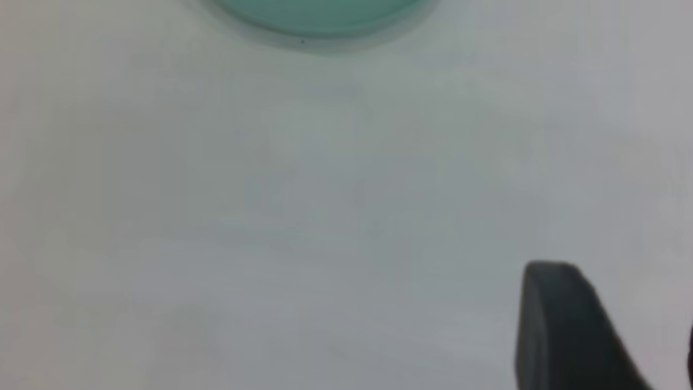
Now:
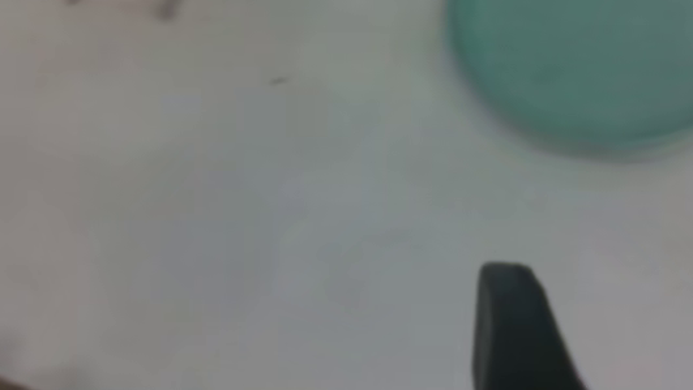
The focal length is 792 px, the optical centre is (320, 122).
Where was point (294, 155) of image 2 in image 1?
[13, 46]
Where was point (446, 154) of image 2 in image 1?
[174, 45]
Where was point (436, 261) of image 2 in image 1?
[163, 140]
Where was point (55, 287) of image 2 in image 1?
out of view
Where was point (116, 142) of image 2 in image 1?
out of view
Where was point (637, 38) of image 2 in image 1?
out of view
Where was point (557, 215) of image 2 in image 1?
[277, 97]
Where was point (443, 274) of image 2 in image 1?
[169, 152]
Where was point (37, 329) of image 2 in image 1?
out of view
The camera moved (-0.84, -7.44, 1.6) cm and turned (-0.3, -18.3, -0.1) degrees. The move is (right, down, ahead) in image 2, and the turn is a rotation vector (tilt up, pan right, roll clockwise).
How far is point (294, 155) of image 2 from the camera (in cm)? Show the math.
In image 1: (13, 46)
Lens distortion: small
Corrected for the turn = (13, 46) rotated by (0.3, 18.3, 0.1) degrees = (280, 47)
Shift in y = 47 − 155 = -108 px
Pixels from centre = 47 − 122 = -75 px
Depth = (focal length × move down − pixels from centre × move ahead) / shift = (792 × (-7.44) − (-75) × 1.6) / (-108) = (-5892.48 − (-120)) / (-108) = -5772.48 / (-108) = 53.4 cm
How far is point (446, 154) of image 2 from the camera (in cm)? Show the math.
In image 1: (174, 45)
Lens distortion: small
Corrected for the turn = (174, 45) rotated by (0.3, 18.3, 0.1) degrees = (429, 41)
Shift in y = 41 − 154 = -113 px
Pixels from centre = 41 − 122 = -81 px
Depth = (focal length × move down − pixels from centre × move ahead) / shift = (792 × (-7.44) − (-81) × 1.6) / (-113) = (-5892.48 − (-129.6)) / (-113) = -5762.88 / (-113) = 51.0 cm
